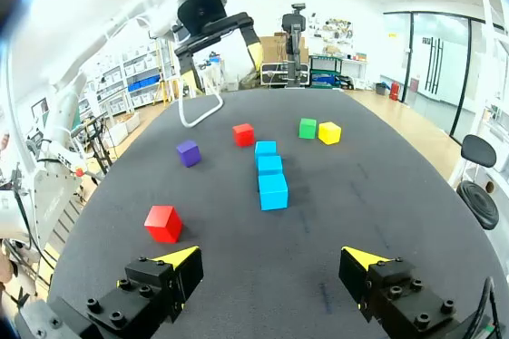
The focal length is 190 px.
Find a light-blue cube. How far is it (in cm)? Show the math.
Position in the image: (273, 187)
Opposite edges: (272, 175), (275, 208)
Apparent size = sqrt((275 - 272)^2 + (208 - 175)^2) = 33 px
True size ≈ 3.9 cm
Depth = focal length * true size / apparent size = 190 * 3.9 / 33 = 22.5 cm
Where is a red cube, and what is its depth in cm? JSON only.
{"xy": [164, 225], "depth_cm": 16.7}
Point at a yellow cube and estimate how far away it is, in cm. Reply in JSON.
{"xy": [329, 132], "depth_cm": 32.9}
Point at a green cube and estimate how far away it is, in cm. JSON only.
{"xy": [307, 130], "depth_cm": 35.0}
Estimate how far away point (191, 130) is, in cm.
40.9
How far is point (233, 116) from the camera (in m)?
0.458
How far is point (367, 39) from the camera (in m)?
3.225
